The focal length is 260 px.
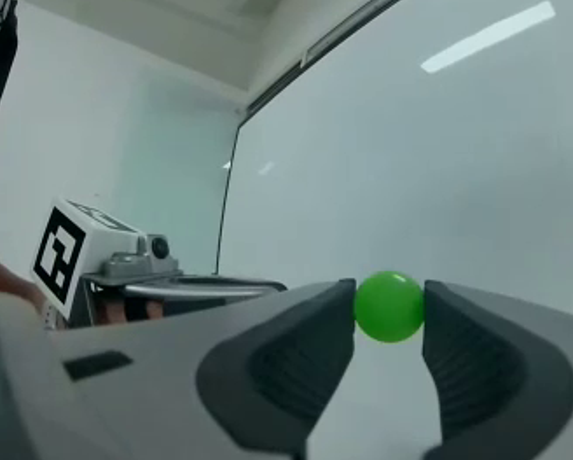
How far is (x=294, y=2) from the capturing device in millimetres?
1804

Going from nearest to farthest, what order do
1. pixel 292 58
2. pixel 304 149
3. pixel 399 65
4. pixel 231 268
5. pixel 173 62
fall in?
pixel 399 65 → pixel 304 149 → pixel 231 268 → pixel 292 58 → pixel 173 62

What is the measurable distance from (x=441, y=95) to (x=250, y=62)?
8.633 feet

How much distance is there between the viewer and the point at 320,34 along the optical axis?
1.267 metres

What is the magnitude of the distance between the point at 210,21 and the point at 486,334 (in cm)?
300.3

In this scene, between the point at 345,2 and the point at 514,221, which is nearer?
the point at 514,221

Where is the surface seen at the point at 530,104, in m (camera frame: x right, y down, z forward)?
(0.223, -0.108, 0.155)

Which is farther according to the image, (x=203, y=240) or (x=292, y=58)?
(x=203, y=240)

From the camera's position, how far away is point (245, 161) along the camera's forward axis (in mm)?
914

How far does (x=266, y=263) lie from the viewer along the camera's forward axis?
659 mm

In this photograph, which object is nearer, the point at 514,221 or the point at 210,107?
the point at 514,221

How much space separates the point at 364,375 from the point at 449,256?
21.2 cm

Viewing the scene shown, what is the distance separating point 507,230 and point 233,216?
2.795ft

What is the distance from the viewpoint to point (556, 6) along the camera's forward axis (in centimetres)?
10.5

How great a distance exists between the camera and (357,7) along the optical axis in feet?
3.217

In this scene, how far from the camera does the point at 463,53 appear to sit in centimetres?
21.6

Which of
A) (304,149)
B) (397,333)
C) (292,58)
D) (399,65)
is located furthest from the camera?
(292,58)

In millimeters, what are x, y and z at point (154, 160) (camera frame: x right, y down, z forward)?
(-1000, -462, 1983)

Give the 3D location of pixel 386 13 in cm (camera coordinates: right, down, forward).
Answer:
(15.5, -38.6, 34.6)

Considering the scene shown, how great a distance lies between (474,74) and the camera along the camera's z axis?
0.680ft

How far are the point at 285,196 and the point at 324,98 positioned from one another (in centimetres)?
22.9

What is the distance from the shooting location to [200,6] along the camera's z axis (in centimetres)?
210.8

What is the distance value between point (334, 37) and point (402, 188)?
133.9cm
